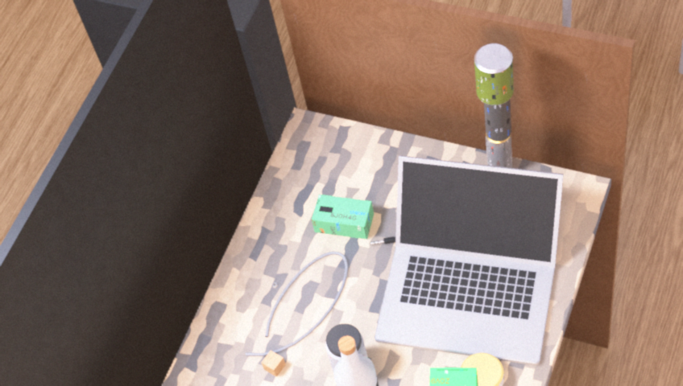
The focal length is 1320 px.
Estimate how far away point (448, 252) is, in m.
2.757
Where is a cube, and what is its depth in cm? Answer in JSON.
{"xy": [273, 363], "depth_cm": 264.4}
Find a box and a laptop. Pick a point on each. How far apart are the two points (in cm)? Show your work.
Box: pixel (342, 216), depth ~ 279.4 cm
Laptop: pixel (472, 259), depth ~ 274.2 cm
Offset in the image plane ~ 28.2 cm
Depth offset = 279.4 - 274.2 = 5.2 cm
Straight-line distance = sqrt(offset in the image plane**2 + depth offset**2) = sqrt(28.2**2 + 5.2**2) = 28.7 cm
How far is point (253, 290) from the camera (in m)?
2.782
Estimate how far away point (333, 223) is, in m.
2.793
